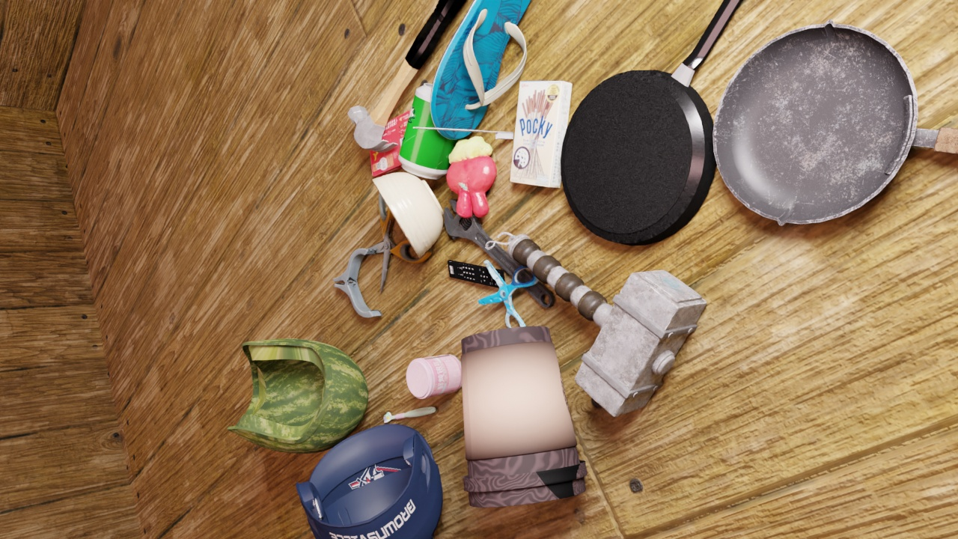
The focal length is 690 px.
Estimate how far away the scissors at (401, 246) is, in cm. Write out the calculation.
Opposite edges: (379, 193), (379, 290)
Actual span parallel to the image plane ≈ 18.1 cm
Apparent span = 290 − 193 = 97 px
Distance from the camera = focal length × actual span / apparent span = 690 × 18.1 / 97 = 128.8 cm
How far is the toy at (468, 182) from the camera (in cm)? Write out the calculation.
Opposite edges: (471, 137), (471, 217)
Actual span parallel to the image plane ≈ 12.7 cm
Apparent span = 217 − 137 = 80 px
Distance from the camera = focal length × actual span / apparent span = 690 × 12.7 / 80 = 109.5 cm
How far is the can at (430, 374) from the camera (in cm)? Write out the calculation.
Opposite edges: (405, 376), (461, 376)
Actual span parallel to the image plane ≈ 9.3 cm
Apparent span = 461 − 405 = 56 px
Distance from the camera = focal length × actual span / apparent span = 690 × 9.3 / 56 = 114.6 cm
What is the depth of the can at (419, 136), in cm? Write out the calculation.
Opposite edges: (432, 84), (409, 172)
Actual span parallel to the image plane ≈ 15.1 cm
Apparent span = √((432 − 409)² + (172 − 84)²) = 91 px
Distance from the camera = focal length × actual span / apparent span = 690 × 15.1 / 91 = 114.5 cm
